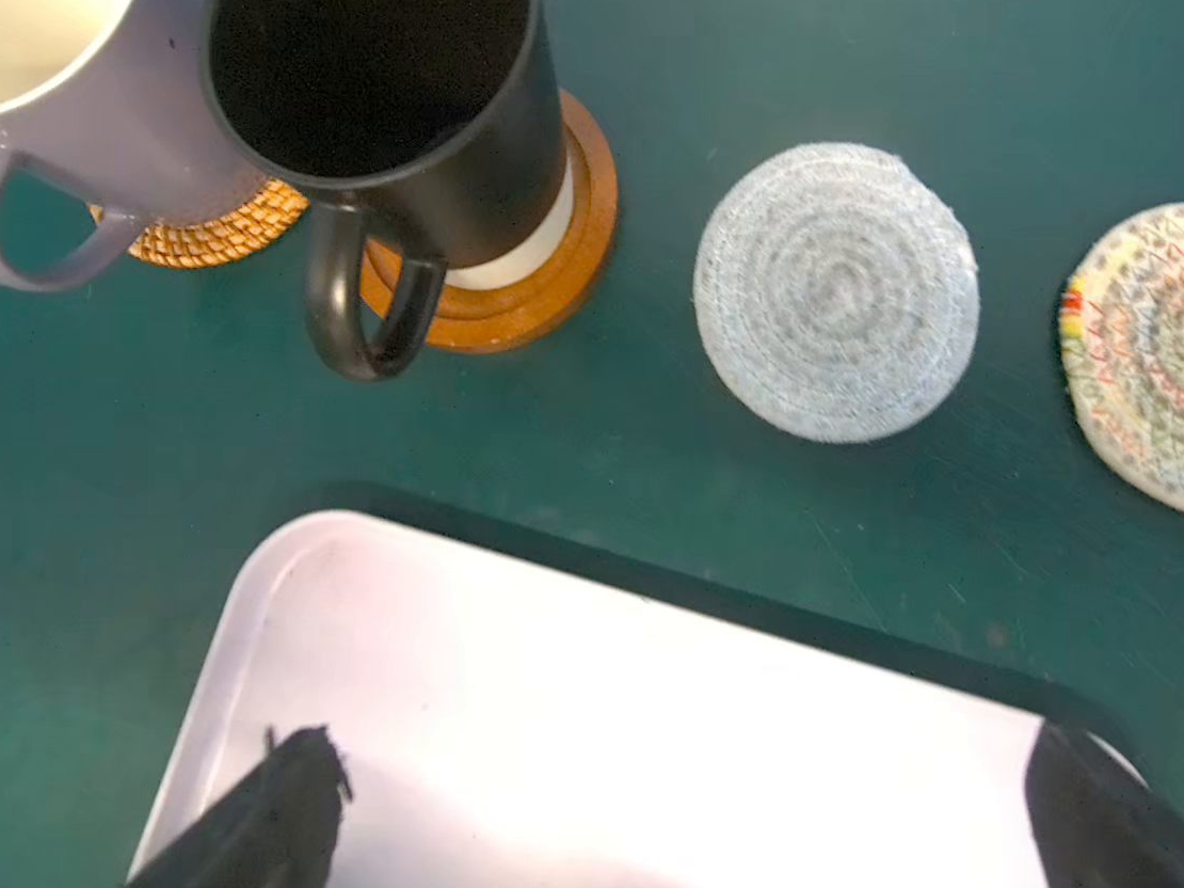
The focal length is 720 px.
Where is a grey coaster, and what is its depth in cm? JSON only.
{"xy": [838, 294], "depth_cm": 26.7}
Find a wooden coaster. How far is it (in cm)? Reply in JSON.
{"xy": [524, 294], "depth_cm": 26.8}
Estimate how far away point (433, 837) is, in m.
0.233
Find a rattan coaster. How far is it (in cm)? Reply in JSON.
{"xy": [225, 235], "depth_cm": 28.6}
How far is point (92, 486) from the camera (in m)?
0.269
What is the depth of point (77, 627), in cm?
25.7
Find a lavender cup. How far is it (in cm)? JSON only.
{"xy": [12, 53], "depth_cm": 23.3}
